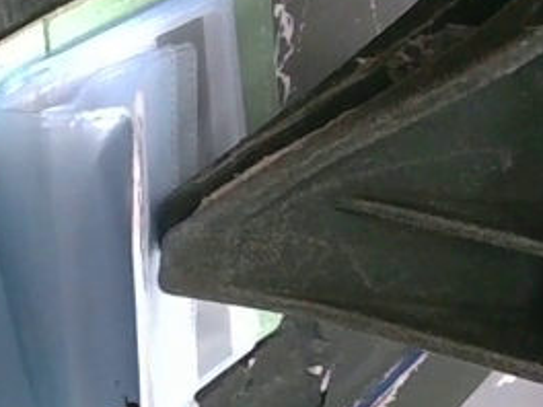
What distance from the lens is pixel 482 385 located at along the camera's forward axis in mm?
467

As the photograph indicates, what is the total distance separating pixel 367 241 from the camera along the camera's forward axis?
162mm

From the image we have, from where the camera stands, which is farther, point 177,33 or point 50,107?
point 177,33

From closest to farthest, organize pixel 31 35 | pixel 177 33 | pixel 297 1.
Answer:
1. pixel 31 35
2. pixel 177 33
3. pixel 297 1

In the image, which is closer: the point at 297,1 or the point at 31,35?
the point at 31,35

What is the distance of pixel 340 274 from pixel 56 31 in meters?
0.066

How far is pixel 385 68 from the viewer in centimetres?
17.7

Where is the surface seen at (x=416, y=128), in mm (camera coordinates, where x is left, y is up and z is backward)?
(-23, 12, -154)

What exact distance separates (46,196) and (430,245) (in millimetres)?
68

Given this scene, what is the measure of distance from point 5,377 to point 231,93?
0.076m

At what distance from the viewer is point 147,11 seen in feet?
0.555

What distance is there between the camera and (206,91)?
0.186m

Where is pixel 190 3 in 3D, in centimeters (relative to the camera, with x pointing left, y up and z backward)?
(1.6, 3.8, -17.8)

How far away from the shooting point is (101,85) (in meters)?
0.161

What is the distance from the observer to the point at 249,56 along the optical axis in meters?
0.198

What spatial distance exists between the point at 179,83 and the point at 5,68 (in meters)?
0.042

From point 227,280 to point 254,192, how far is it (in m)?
0.018

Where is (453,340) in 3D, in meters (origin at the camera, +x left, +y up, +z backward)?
(-0.032, -0.025, -0.164)

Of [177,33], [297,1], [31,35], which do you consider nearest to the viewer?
[31,35]

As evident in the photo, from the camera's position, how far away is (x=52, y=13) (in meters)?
0.154

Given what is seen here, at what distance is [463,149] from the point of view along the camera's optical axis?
0.511ft

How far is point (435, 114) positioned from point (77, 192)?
60mm

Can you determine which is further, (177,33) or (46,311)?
(177,33)
